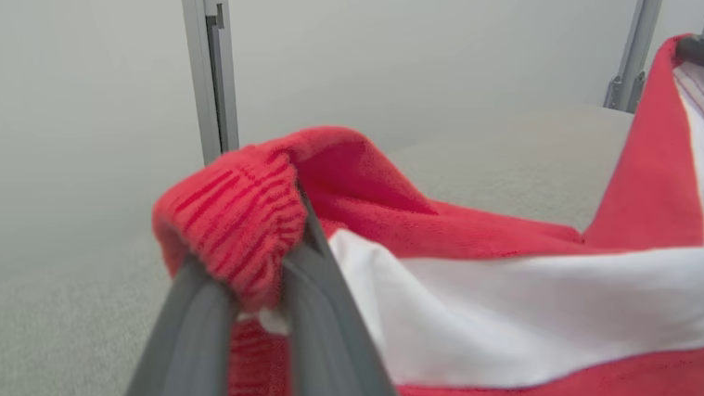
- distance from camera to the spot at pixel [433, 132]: 92.5 cm.
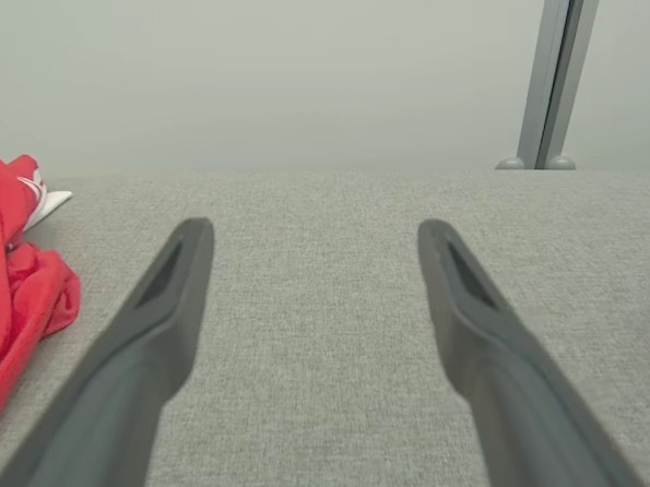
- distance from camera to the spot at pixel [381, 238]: 33.3 cm.
